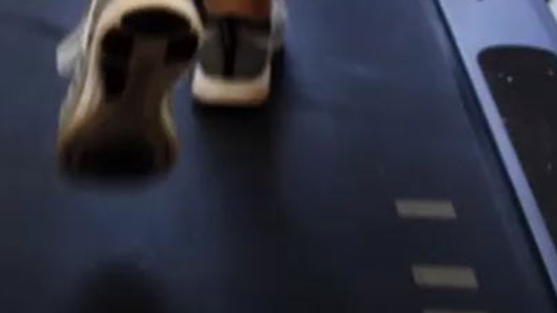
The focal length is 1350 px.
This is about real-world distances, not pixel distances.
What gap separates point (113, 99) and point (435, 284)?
1.20 ft

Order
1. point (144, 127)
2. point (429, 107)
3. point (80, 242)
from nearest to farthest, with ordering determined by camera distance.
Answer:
1. point (144, 127)
2. point (80, 242)
3. point (429, 107)

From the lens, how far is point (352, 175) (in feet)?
4.46

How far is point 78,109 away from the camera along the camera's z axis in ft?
3.43

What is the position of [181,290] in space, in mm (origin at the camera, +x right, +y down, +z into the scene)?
(-85, 118, 1191)

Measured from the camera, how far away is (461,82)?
60.8 inches

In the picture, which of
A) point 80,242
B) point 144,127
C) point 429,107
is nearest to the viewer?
point 144,127

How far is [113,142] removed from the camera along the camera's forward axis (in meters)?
1.06

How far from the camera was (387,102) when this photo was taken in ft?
4.88

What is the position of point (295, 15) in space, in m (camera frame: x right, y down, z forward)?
(0.02, -0.17, 1.65)

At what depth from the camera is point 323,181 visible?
4.41 feet

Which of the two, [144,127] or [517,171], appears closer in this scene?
[144,127]

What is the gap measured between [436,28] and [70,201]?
56cm

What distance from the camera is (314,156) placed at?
1377 mm

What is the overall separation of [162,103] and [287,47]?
0.53 metres

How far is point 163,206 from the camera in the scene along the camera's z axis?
4.28ft

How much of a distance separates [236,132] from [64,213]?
0.22 metres

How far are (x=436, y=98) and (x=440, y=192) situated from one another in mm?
190

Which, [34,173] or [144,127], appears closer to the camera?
[144,127]

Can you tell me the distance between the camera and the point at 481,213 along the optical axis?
1319 mm

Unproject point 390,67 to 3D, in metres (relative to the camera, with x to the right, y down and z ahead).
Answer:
(0.13, -0.10, 1.56)

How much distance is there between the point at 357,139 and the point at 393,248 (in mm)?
188

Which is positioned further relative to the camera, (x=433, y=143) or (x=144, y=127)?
(x=433, y=143)
